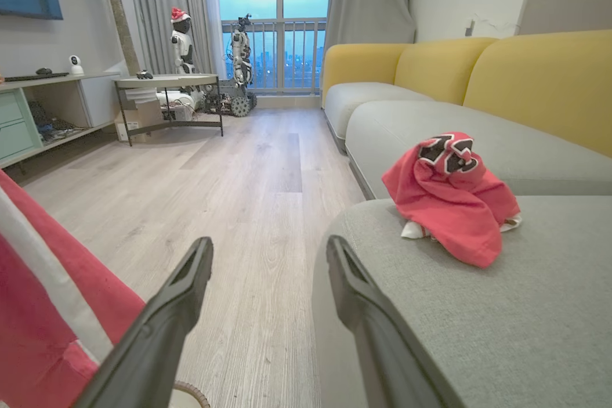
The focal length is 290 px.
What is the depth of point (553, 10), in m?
1.275
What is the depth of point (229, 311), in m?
0.764
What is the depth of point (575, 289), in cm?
29.4
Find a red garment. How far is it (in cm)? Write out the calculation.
Location: (449, 195)
Endpoints: (414, 146), (496, 257)
Span in the image = √((496 - 414)² + (257 - 146)²) = 138 px
Actual span ≈ 16.4 cm
Distance = focal length × actual span / span in the image = 290 × 16.4 / 138 = 34.5 cm
